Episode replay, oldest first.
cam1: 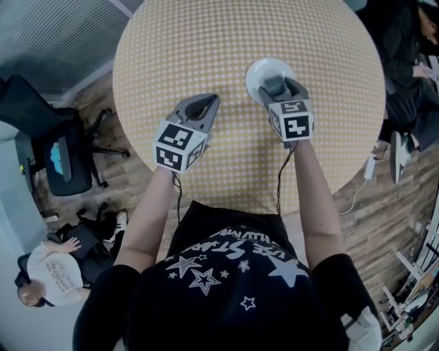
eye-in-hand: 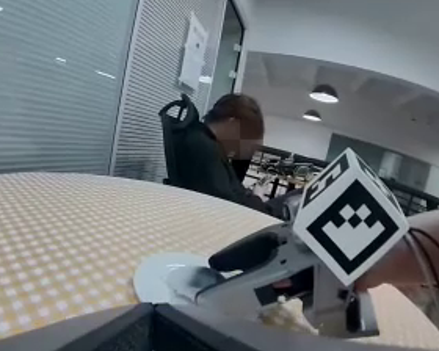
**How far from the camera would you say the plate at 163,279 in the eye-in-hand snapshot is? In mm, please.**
262

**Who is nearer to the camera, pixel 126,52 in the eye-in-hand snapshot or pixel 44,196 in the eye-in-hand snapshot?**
pixel 44,196 in the eye-in-hand snapshot

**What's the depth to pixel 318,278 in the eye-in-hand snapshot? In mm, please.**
180

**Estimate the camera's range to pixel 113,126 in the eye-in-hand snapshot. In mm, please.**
975

